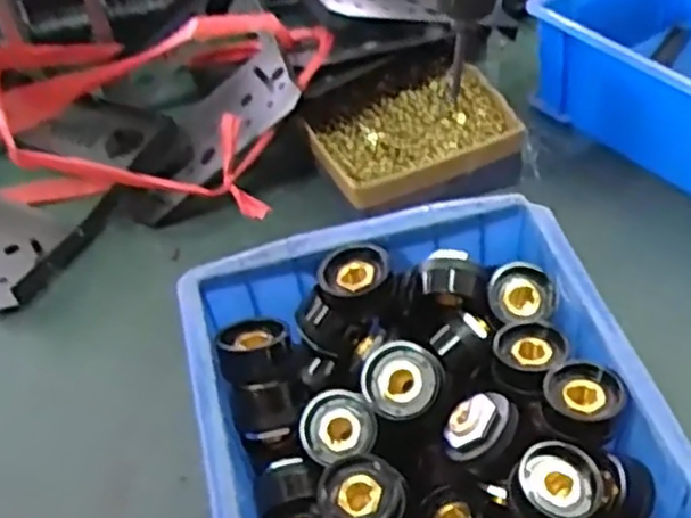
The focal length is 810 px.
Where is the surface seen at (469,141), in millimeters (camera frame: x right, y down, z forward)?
(88, -80, 577)

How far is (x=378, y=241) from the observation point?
441 millimetres

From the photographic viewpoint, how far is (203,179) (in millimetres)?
583

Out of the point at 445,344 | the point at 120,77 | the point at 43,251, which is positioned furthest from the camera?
the point at 120,77

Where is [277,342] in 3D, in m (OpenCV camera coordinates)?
(-0.034, 0.043, 0.411)

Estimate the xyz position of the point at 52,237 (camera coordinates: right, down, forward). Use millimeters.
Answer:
(-201, -12, 590)

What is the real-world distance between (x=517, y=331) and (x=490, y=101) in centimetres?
25.4

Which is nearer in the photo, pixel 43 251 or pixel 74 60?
pixel 43 251

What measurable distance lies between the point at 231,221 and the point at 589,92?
27.3cm

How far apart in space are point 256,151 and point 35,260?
16.4 centimetres

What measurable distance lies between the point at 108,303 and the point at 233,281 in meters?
0.15

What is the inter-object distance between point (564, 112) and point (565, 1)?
8.1 centimetres

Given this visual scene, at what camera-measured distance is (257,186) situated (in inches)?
23.75

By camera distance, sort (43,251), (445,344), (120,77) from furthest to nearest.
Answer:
1. (120,77)
2. (43,251)
3. (445,344)

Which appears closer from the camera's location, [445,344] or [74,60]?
[445,344]

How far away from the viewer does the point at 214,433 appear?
0.36 metres

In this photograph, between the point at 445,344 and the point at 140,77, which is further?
the point at 140,77

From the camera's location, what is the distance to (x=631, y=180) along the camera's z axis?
591 millimetres

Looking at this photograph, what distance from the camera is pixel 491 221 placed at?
45.9cm

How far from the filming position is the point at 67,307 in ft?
1.80

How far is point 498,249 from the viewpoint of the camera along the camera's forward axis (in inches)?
18.32

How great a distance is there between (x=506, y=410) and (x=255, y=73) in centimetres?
32.7

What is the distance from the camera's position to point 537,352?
39.8 centimetres
